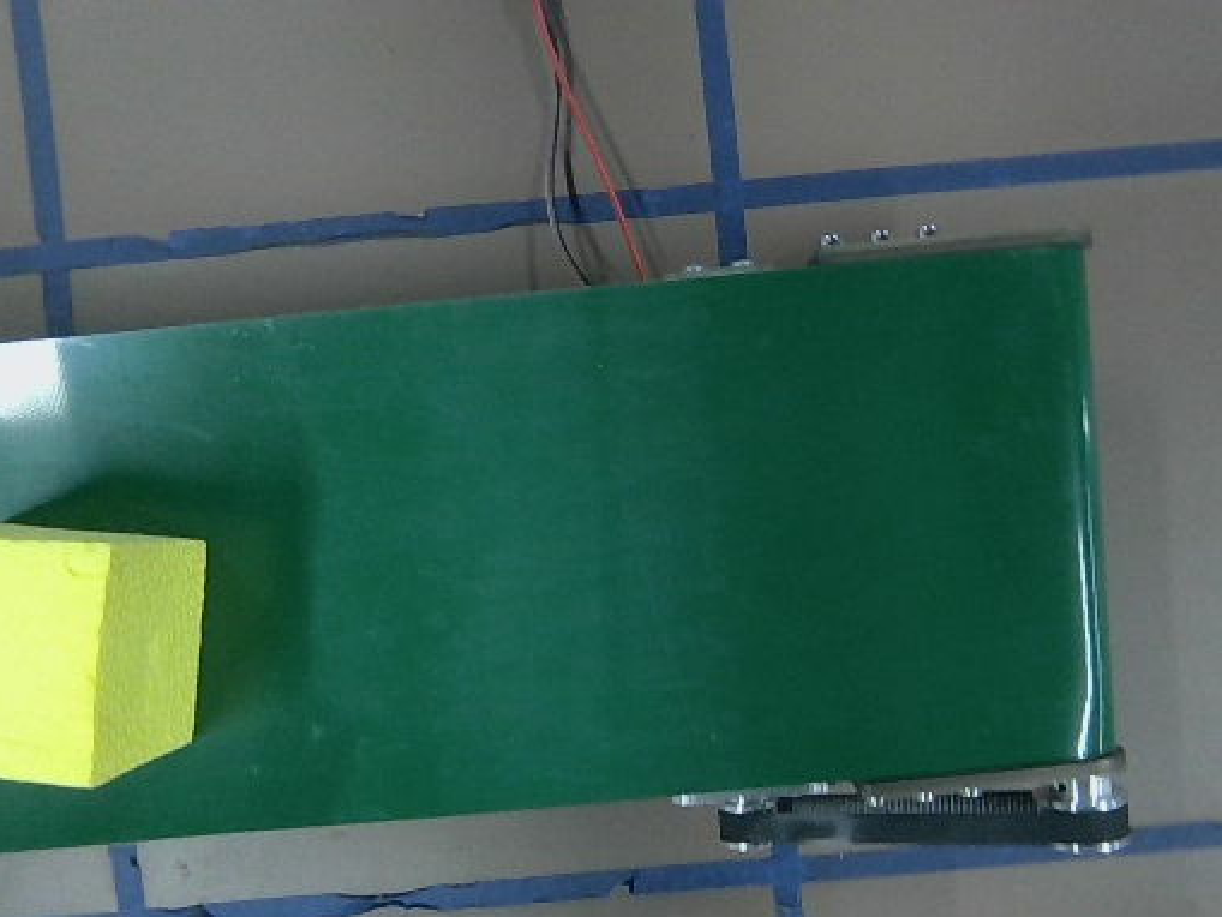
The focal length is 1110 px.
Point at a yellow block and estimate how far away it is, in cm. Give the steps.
Location: (37, 646)
Endpoints: (26, 778), (44, 529)
Span in the image = sqrt((44 - 26)**2 + (778 - 529)**2) = 250 px
Real span ~ 6.2 cm
Depth = focal length * real span / span in the image = 1110 * 6.2 / 250 = 27.5 cm
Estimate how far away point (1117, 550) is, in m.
0.402
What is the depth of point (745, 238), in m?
0.397
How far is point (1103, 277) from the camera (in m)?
0.397
